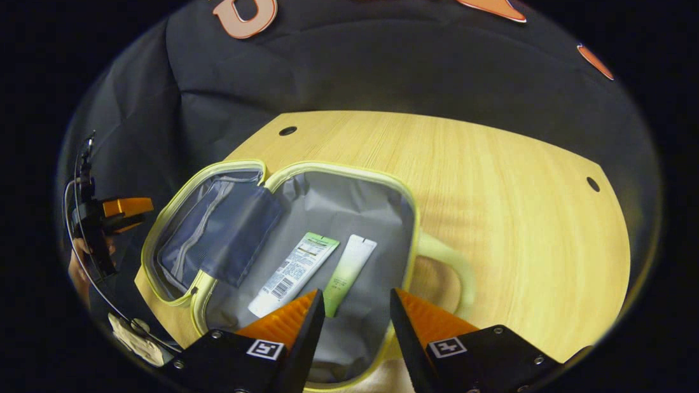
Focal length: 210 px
Say the depth of the spot at (259,247). Answer: Roughly 24.6 centimeters.
How far away does the spot at (473,91) sit from the point where this was shot? Answer: Roughly 32.6 centimeters.
Check the photo: how much farther is the spot at (318,152) than the spot at (198,233)? Answer: Roughly 14.6 centimeters.
